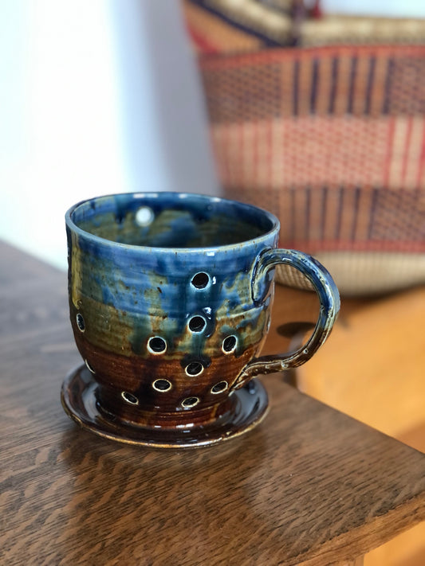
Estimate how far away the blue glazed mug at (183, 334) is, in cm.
34.1
